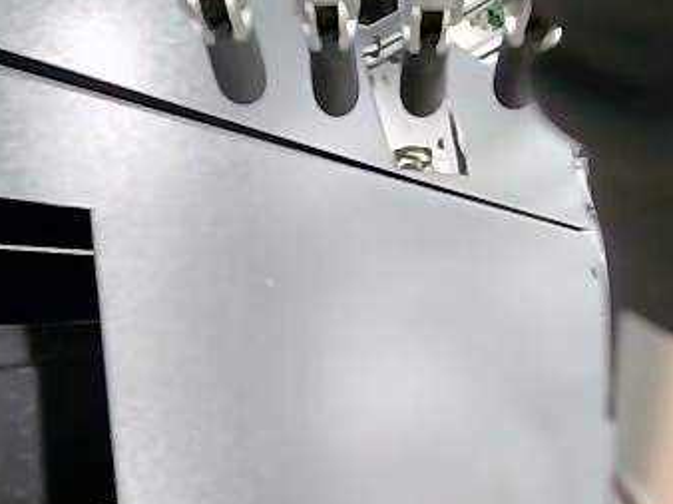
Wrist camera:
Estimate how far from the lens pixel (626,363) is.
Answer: ~6.7cm
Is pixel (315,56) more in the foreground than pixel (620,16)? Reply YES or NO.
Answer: NO
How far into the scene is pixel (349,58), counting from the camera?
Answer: ~16.5cm
